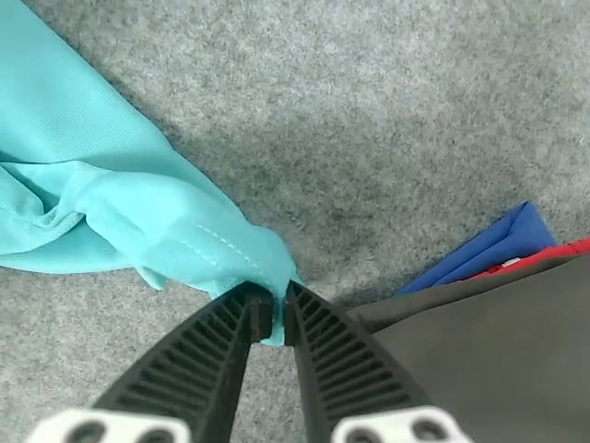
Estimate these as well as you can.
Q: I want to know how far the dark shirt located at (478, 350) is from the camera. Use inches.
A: 7.8 inches
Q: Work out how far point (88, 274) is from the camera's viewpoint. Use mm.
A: 235 millimetres
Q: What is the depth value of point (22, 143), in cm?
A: 19.3 centimetres
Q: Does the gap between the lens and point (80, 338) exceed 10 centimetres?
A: yep
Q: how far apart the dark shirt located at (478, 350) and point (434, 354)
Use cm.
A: 2.1 centimetres
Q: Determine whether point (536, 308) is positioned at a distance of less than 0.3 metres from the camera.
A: yep
